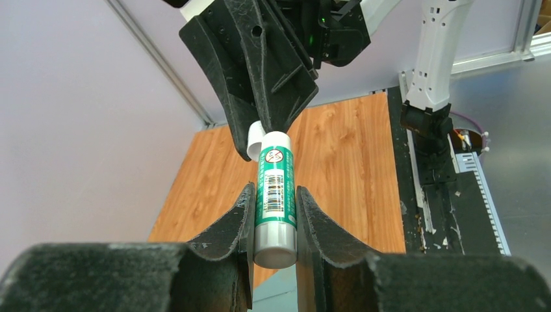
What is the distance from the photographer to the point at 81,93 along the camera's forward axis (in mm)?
713

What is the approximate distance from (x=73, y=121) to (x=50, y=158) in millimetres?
107

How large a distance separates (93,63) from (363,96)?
0.766 metres

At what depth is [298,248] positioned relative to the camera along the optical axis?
73 millimetres

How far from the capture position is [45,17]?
25.75 inches

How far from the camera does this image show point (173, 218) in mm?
845

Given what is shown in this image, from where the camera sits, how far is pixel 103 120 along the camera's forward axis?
759mm

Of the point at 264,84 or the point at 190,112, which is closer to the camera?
the point at 264,84

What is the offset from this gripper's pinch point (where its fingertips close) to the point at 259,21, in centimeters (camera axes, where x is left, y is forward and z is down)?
(1.3, 4.4, -11.2)

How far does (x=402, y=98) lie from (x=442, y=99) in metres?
0.269

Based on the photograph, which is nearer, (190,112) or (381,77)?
(381,77)

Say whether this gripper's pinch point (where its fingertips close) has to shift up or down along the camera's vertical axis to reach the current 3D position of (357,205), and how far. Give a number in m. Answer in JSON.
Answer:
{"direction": "down", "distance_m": 0.087}

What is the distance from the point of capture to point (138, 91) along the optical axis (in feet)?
2.865

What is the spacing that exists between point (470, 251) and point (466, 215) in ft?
0.229

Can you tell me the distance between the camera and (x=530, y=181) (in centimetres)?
52.1

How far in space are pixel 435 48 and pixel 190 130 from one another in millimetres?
861

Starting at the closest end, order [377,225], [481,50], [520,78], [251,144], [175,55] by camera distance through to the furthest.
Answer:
[251,144], [377,225], [520,78], [481,50], [175,55]

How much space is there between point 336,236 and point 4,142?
752 millimetres

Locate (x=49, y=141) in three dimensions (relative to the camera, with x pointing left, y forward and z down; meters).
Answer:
(0.529, 0.636, -0.040)

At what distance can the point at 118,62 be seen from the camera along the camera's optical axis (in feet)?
2.691

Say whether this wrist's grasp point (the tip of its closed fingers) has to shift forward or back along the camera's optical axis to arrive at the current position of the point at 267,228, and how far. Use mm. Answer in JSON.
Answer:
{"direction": "back", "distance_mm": 59}

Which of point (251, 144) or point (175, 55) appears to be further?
point (175, 55)

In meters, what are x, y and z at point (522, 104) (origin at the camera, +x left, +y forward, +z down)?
(-0.549, 0.629, -0.124)

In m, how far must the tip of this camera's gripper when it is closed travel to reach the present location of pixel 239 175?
0.709

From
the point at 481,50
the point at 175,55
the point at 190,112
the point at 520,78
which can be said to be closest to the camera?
the point at 520,78

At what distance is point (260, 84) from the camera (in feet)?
0.601

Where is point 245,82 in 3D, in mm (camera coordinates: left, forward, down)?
(27, 221, -60)
